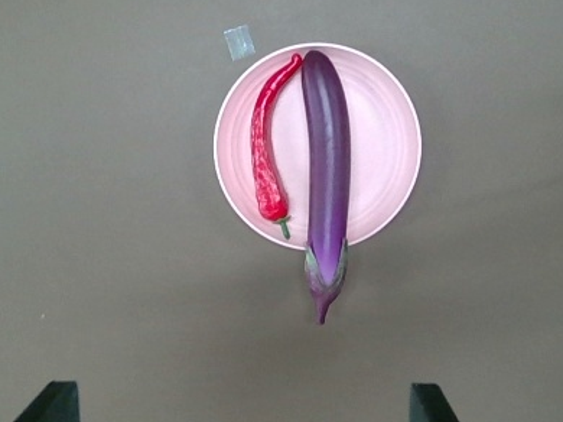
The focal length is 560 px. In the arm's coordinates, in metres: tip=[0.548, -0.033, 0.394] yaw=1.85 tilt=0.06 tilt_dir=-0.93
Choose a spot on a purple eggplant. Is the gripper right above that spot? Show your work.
Purple eggplant: pixel (324, 94)
Where the gripper would land: (293, 203)
Error right in the picture ≈ 0.030 m
Error up in the picture ≈ 0.104 m
Picture right, in the arm's axes = (cos(yaw), sin(yaw)) = (cos(1.85), sin(1.85)) = (-0.276, 0.961)
Picture up, in the arm's axes = (-sin(yaw), cos(yaw)) = (-0.961, -0.276)
Move = error right · picture right + error up · picture up = 0.030 · (-0.276, 0.961) + 0.104 · (-0.961, -0.276) = (-0.108, 0.000) m
New position = tip + move = (0.548, -0.033) + (-0.108, 0.000) = (0.440, -0.033) m
Distance to move = √((-0.108)² + 0.000²) = 0.108 m
Lined up (within 0.02 m)? 0.108 ≥ 0.02, so no
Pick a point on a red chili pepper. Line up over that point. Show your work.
Red chili pepper: pixel (269, 191)
Where the gripper would land: (293, 203)
Error right in the picture ≈ -0.023 m
Error up in the picture ≈ 0.015 m
Picture right, in the arm's axes = (cos(yaw), sin(yaw)) = (cos(1.85), sin(1.85)) = (-0.276, 0.961)
Picture up, in the arm's axes = (-sin(yaw), cos(yaw)) = (-0.961, -0.276)
Move = error right · picture right + error up · picture up = -0.023 · (-0.276, 0.961) + 0.015 · (-0.961, -0.276) = (-0.008, -0.026) m
New position = tip + move = (0.548, -0.033) + (-0.008, -0.026) = (0.540, -0.059) m
Distance to move = √((-0.008)² + (-0.026)²) = 0.027 m
Lined up to begin with (within 0.02 m)? 0.027 ≥ 0.02, so no
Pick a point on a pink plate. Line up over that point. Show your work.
Pink plate: pixel (384, 120)
Where the gripper would land: (293, 203)
Error right in the picture ≈ 0.089 m
Error up in the picture ≈ 0.079 m
Picture right, in the arm's axes = (cos(yaw), sin(yaw)) = (cos(1.85), sin(1.85)) = (-0.276, 0.961)
Picture up, in the arm's axes = (-sin(yaw), cos(yaw)) = (-0.961, -0.276)
Move = error right · picture right + error up · picture up = 0.089 · (-0.276, 0.961) + 0.079 · (-0.961, -0.276) = (-0.100, 0.064) m
New position = tip + move = (0.548, -0.033) + (-0.100, 0.064) = (0.448, 0.031) m
Distance to move = √((-0.100)² + 0.064²) = 0.119 m
Lined up to begin with (within 0.02 m)? 0.119 ≥ 0.02, so no
